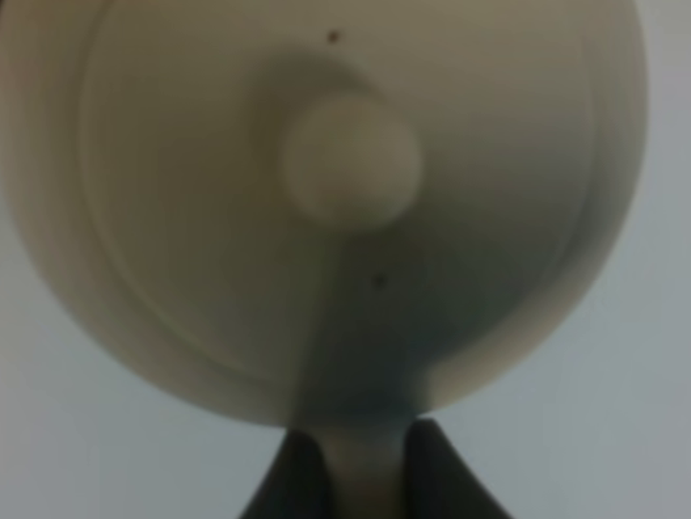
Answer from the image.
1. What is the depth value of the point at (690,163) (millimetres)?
349
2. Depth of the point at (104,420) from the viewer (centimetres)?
37.6
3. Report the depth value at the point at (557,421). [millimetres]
359
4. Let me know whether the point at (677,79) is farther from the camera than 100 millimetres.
yes
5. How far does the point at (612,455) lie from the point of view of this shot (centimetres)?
35.7
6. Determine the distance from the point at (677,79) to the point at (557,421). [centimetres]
15.8
